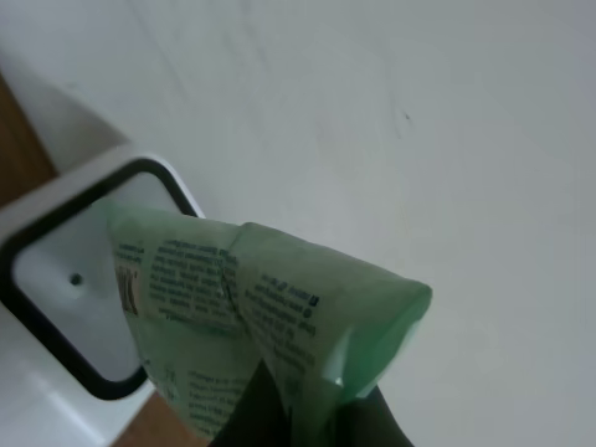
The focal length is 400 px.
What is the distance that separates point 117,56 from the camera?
22.0 centimetres

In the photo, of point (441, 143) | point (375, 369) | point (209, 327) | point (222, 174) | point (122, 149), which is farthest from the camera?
point (222, 174)

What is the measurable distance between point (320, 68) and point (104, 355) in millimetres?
161

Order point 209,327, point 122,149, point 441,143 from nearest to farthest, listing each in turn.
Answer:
point 209,327 < point 122,149 < point 441,143

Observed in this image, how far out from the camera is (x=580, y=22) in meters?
0.173

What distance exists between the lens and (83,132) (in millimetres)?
238

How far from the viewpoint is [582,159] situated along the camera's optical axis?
7.49 inches

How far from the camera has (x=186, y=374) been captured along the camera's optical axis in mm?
109

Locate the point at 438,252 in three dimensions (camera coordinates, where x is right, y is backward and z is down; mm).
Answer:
(78, -220, 16)

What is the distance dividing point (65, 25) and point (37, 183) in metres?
0.089

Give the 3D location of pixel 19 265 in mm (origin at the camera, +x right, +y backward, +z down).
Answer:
(-93, -136, 14)

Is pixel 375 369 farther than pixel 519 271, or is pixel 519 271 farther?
pixel 519 271

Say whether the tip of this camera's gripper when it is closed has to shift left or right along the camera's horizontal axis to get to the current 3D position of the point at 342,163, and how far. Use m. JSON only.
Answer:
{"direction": "right", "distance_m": 0.021}

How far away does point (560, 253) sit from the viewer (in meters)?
0.206

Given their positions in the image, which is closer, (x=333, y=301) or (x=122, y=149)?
(x=333, y=301)

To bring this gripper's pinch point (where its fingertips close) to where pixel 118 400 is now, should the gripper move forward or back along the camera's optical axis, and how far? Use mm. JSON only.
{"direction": "forward", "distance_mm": 59}

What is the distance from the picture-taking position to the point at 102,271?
161 millimetres

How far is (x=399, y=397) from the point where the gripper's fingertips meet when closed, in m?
0.187

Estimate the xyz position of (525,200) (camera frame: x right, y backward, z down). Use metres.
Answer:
(0.117, -0.202, -0.012)

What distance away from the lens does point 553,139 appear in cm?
19.0

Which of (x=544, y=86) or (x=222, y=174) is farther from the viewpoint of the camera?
(x=222, y=174)

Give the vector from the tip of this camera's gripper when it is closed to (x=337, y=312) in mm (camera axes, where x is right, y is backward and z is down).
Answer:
(4, 22, -19)

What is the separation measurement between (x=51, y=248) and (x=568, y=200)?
0.758 feet

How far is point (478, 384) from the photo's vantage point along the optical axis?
240 mm

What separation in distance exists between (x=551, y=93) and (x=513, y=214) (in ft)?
0.199

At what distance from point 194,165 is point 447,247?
5.86 inches

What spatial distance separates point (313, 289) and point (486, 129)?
0.524 feet
